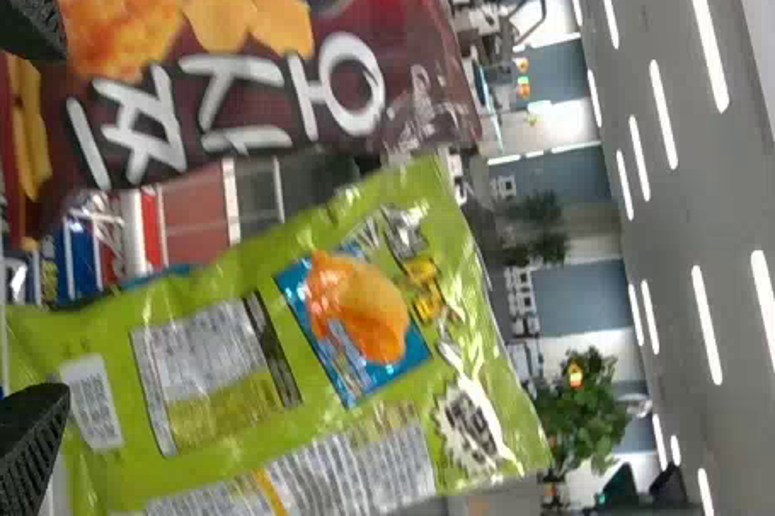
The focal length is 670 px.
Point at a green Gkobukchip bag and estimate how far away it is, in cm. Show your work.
Pixel: (278, 394)
Edge pixels: (67, 457), (489, 310)
Span in the image = √((489 - 67)² + (457 - 310)²) = 447 px
Real span ≈ 20.5 cm
Depth = focal length × real span / span in the image = 670 × 20.5 / 447 = 30.7 cm
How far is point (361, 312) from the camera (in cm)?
29.8
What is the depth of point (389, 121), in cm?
34.3
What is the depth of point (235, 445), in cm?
28.9
